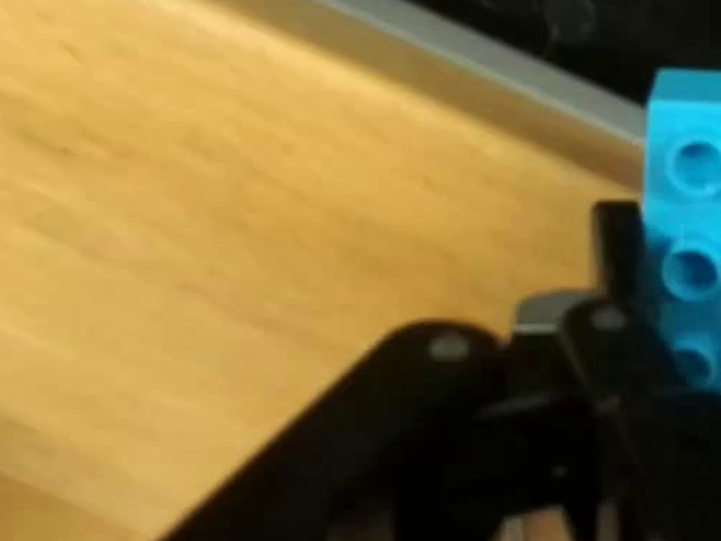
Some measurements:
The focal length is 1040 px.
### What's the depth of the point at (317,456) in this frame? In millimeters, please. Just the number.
110

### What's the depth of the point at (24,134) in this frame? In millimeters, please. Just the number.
241

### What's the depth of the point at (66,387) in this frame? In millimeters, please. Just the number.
259

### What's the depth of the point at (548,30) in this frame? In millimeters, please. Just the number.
324

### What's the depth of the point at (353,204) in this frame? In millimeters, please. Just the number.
223

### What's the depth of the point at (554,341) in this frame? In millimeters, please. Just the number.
132

